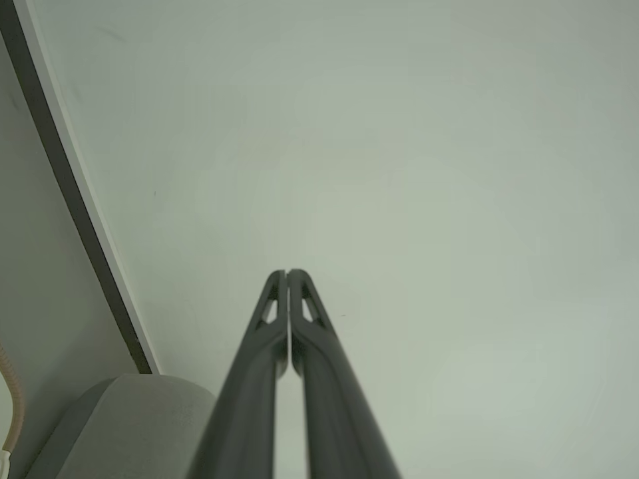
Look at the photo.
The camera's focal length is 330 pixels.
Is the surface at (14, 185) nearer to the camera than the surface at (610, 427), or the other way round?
surface at (14, 185)
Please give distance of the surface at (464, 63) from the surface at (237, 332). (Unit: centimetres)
75.7
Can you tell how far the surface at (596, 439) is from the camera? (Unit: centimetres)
115.0
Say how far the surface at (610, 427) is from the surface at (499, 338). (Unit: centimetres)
66.5
